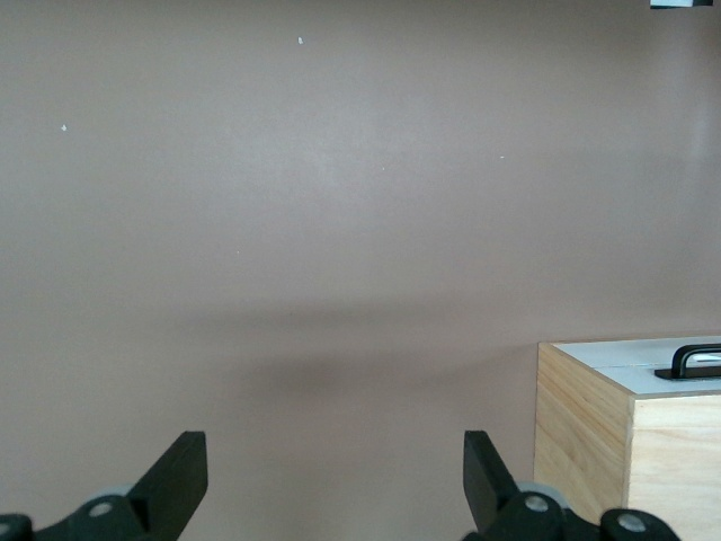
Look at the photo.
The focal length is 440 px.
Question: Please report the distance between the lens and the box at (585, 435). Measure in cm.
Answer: 52.0

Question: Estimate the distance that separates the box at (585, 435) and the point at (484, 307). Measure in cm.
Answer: 20.0

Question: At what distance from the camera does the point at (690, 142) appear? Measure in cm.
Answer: 60.4

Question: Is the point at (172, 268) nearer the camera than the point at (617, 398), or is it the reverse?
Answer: point at (617, 398)

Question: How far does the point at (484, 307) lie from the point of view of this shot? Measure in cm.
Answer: 61.8

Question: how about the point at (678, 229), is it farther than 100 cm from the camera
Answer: no

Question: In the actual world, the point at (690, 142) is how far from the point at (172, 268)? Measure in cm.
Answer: 73.0

